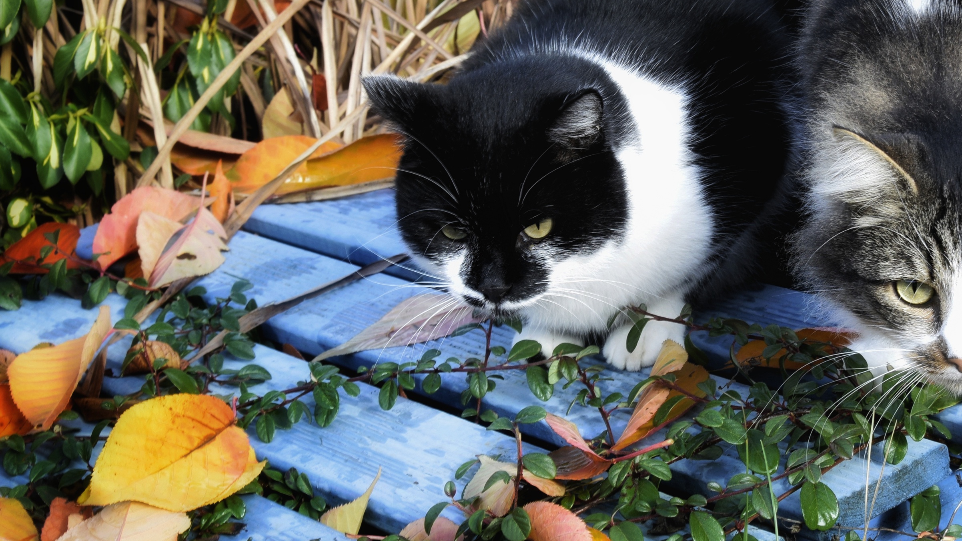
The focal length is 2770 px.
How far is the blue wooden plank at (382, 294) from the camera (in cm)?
120.6
